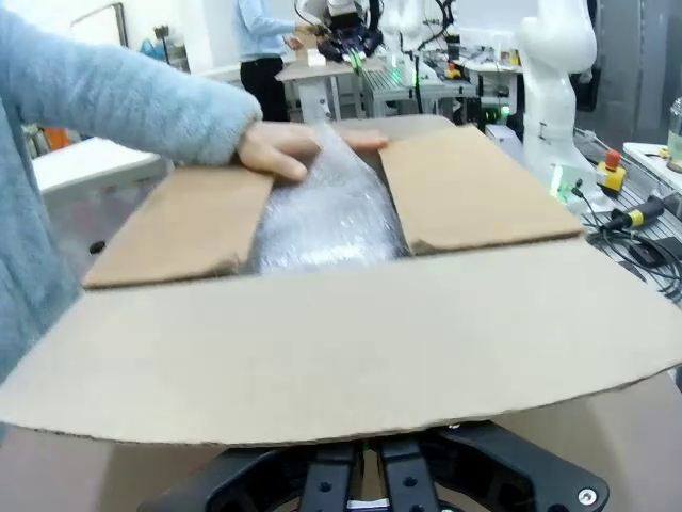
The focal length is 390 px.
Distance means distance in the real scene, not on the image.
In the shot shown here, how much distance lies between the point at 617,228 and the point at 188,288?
0.738m

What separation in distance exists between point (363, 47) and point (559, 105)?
39.8 cm

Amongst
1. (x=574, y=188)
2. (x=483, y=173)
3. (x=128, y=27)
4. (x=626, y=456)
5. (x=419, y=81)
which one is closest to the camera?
(x=626, y=456)

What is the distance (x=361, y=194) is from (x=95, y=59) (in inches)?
13.75

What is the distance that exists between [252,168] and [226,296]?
21.9 centimetres

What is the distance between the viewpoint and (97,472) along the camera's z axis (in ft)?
0.726

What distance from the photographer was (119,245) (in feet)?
0.881

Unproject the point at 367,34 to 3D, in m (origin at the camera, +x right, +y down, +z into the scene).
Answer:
(0.051, -0.416, 0.625)

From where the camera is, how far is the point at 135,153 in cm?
97.9

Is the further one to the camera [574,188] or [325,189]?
[574,188]

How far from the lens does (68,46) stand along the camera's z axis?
13.10 inches

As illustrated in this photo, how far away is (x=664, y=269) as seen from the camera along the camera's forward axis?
52.6cm

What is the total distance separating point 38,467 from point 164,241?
22.8cm

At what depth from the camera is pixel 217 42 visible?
3.108m

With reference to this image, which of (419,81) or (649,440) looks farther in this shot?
(419,81)

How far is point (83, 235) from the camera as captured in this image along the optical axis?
2379 mm

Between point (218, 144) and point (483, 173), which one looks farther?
point (218, 144)

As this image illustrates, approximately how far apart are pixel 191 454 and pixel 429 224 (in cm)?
23.1

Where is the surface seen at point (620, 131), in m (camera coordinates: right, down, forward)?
(2.750, -1.266, 2.906)

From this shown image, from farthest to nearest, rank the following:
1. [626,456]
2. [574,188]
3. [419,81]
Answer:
1. [419,81]
2. [574,188]
3. [626,456]

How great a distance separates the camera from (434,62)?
2.279 meters

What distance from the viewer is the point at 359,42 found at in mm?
619

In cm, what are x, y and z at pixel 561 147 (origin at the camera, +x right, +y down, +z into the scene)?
(45.3, -23.2, 67.6)
